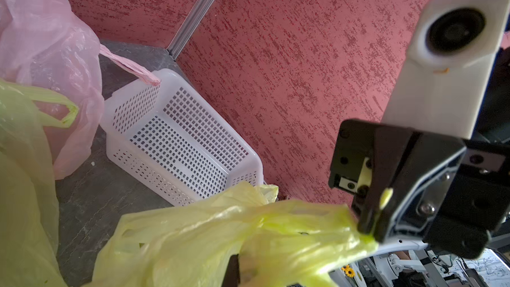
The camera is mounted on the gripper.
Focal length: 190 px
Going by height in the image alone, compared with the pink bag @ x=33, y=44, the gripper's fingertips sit lower.
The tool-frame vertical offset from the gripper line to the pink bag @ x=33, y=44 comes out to 9.4 cm up.
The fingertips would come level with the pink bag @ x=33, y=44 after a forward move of 16.2 cm.
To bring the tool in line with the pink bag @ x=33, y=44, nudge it left.
